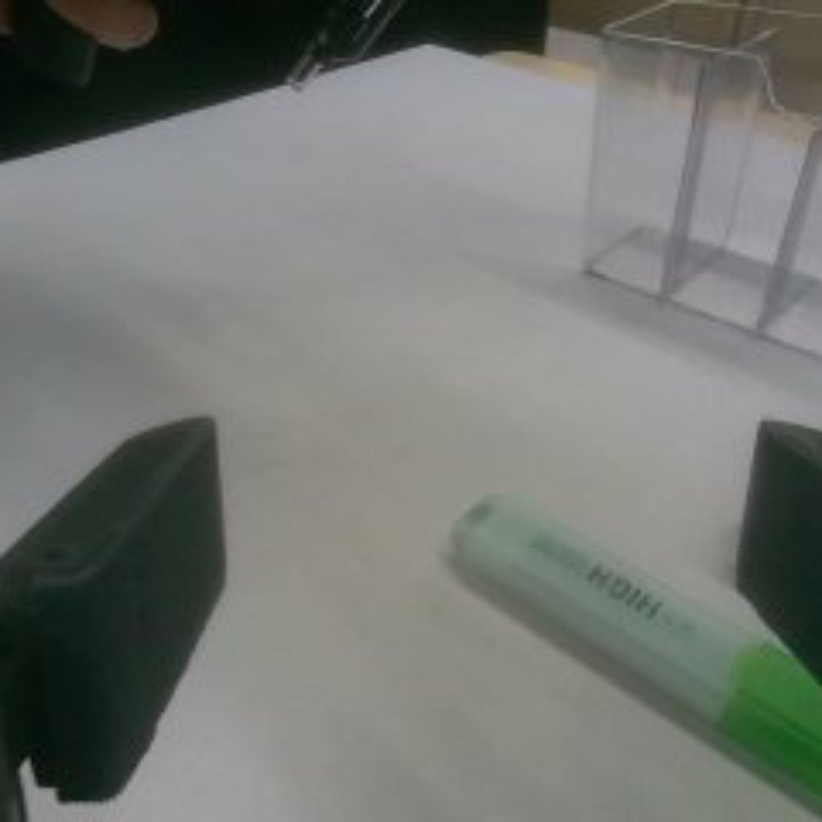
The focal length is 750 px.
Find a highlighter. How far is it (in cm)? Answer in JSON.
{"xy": [645, 625], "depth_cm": 18.1}
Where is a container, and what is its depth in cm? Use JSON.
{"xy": [799, 190], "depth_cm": 25.1}
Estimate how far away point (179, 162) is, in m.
0.453
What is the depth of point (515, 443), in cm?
25.3
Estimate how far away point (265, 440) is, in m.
0.259
